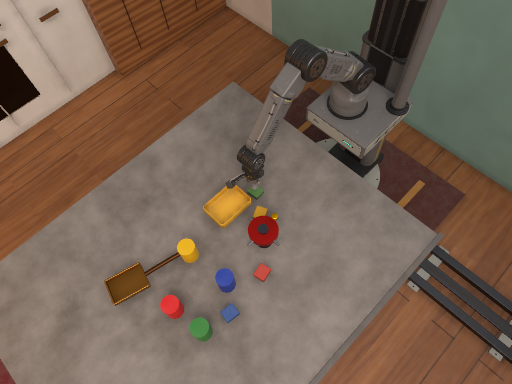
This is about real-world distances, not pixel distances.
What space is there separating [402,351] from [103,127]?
2216mm

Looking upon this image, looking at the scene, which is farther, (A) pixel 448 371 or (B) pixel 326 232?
(A) pixel 448 371

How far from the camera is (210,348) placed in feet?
4.28

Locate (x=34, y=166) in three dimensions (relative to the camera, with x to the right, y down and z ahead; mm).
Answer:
(-1401, -161, 2603)

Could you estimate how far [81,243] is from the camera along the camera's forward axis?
1.50m

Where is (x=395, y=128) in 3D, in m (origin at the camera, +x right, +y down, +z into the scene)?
(0.879, -0.400, 2.592)

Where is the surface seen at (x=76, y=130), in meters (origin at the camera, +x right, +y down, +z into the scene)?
(-1.187, -0.407, 2.721)

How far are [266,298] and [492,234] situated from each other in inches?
59.94

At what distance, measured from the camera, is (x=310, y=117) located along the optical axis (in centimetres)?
166.5

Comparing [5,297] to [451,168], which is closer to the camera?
[5,297]

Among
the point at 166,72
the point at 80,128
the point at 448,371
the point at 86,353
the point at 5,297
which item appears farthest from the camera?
the point at 166,72

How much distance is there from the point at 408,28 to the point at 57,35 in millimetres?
2069

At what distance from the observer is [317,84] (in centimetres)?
279.5

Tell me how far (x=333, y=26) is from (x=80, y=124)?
1.75 meters

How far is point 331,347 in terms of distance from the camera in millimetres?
1287

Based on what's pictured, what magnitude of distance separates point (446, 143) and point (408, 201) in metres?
0.46

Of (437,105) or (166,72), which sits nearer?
(437,105)

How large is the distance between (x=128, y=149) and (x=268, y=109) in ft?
5.32

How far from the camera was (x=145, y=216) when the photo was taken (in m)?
1.54

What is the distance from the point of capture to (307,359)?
50.17 inches

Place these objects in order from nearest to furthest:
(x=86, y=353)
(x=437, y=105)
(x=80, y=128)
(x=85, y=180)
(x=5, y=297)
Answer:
(x=86, y=353) < (x=5, y=297) < (x=437, y=105) < (x=85, y=180) < (x=80, y=128)

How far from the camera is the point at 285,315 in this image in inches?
52.76

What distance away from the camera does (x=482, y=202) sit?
2324mm
